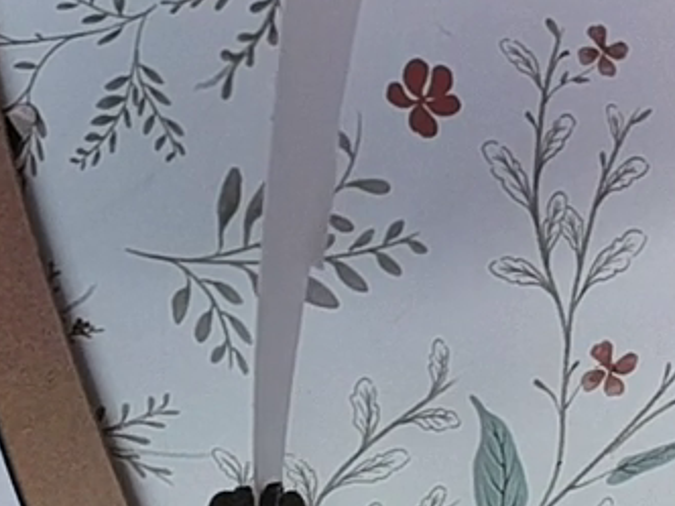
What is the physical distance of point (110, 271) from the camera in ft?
0.527

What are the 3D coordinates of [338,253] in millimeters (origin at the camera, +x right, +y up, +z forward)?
(0, 0, 159)

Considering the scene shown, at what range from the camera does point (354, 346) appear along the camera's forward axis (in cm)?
16.0

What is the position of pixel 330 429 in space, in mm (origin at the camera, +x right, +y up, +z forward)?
(-1, -42, 162)

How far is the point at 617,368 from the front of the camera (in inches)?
6.26

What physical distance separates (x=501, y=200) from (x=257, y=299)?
0.061m

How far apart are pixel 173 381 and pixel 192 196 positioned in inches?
1.76

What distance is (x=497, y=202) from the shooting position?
0.157 m

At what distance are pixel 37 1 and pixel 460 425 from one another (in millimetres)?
148

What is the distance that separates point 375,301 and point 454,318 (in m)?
0.019

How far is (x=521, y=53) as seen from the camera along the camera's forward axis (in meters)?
0.154

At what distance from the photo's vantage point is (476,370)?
16.0 cm

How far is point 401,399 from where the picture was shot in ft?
0.528

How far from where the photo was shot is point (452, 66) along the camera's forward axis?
0.155 metres

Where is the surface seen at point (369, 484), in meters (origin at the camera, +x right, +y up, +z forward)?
(0.008, -0.056, 0.163)

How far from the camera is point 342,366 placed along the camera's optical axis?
16.1 cm

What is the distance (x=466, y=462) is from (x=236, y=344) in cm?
6.2

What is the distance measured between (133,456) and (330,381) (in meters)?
0.053
